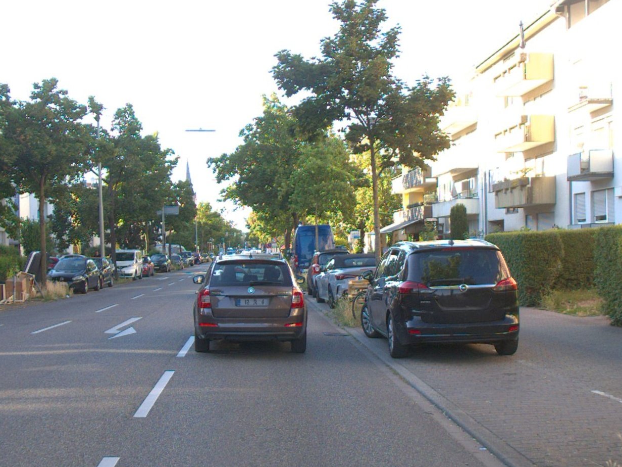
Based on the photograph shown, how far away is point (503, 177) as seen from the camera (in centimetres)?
4663

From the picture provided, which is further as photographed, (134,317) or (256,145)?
(256,145)

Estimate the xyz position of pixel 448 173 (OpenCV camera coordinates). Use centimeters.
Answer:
(908, -377, 5445)

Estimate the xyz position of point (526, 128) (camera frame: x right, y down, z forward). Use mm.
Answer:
(10114, -4716, 38998)

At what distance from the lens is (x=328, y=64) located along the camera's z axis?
18.0 m

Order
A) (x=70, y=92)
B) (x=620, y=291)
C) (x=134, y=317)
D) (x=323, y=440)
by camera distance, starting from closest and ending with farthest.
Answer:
(x=323, y=440)
(x=620, y=291)
(x=134, y=317)
(x=70, y=92)

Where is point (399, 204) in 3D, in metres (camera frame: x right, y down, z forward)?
(8.06, -2.49, 75.20)

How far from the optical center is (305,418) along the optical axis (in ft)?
24.7

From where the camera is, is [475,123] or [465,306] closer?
[465,306]

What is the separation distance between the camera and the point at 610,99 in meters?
33.0

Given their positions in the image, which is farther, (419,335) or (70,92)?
(70,92)

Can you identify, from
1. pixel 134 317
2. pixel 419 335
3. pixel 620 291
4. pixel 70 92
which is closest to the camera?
pixel 419 335

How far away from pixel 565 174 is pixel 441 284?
94.0ft

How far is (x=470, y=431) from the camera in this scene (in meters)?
7.08

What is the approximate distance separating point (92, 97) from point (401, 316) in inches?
950

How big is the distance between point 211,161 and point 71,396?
42.7 metres

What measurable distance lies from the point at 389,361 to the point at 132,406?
15.0 feet

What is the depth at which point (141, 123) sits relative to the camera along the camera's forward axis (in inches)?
1781

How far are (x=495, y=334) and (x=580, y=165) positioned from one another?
80.5 feet

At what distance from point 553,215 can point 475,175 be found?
12818 mm

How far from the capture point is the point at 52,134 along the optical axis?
31296 mm

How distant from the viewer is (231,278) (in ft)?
38.6

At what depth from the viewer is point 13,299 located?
1088 inches
